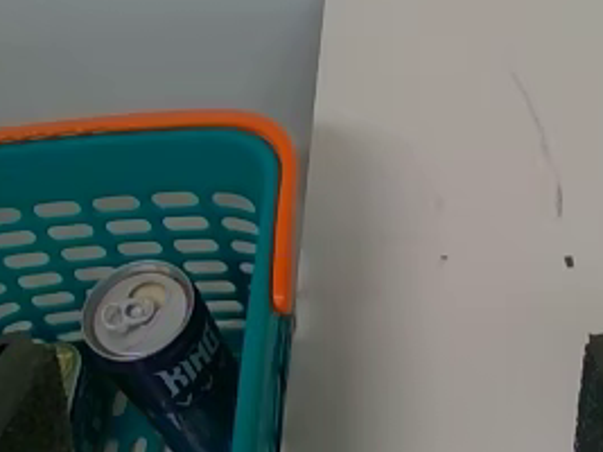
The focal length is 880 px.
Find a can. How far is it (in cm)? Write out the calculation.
Position in the image: (152, 335)
Opposite edges: (132, 400), (222, 340)
Span in pixels = √((222 - 132)² + (400 - 340)²) = 108 px
Real span ≈ 5.1 cm
Depth = focal length · real span / span in pixels = 880 · 5.1 / 108 = 41.6 cm
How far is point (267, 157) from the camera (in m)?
0.398
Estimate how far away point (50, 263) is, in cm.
51.4
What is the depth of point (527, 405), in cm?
37.3
